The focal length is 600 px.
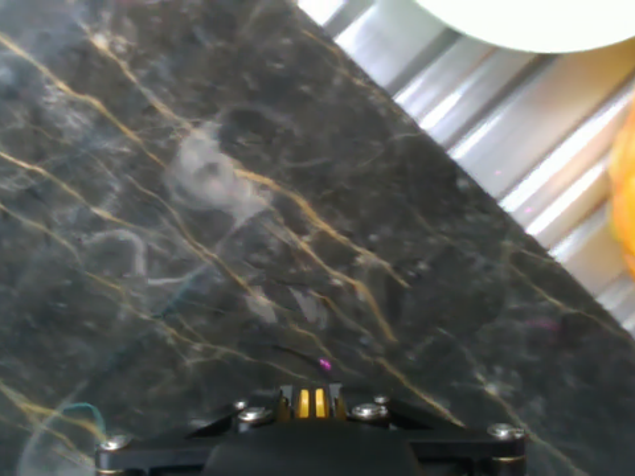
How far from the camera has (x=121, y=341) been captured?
0.927ft

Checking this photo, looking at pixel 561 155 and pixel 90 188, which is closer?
pixel 90 188

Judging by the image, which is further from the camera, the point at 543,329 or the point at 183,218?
the point at 543,329

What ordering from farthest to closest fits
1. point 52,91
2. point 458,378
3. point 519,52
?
1. point 458,378
2. point 519,52
3. point 52,91

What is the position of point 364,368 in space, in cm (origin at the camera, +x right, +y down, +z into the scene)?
(2.4, 6.6, 30.3)

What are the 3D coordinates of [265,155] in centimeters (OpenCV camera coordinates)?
(-2.4, -3.8, 27.6)

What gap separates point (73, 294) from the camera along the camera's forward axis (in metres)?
0.28

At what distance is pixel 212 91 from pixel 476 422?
0.21 m

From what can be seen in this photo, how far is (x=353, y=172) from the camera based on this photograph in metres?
0.28

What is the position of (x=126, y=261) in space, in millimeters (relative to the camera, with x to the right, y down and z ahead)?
(-88, 11, 276)

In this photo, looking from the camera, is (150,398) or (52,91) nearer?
(52,91)

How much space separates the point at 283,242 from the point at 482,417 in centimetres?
14.2

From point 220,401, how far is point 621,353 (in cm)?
21.3

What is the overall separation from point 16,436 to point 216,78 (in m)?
0.19

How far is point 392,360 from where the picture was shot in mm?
304

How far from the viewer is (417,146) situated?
0.28 m

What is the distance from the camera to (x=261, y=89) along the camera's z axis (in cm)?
27.0

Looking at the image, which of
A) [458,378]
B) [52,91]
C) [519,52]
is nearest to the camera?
[52,91]

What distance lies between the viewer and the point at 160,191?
273 mm

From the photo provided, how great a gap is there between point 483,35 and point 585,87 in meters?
0.07

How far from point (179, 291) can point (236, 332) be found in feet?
0.11

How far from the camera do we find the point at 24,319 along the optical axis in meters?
0.28

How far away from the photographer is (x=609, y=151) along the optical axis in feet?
0.99
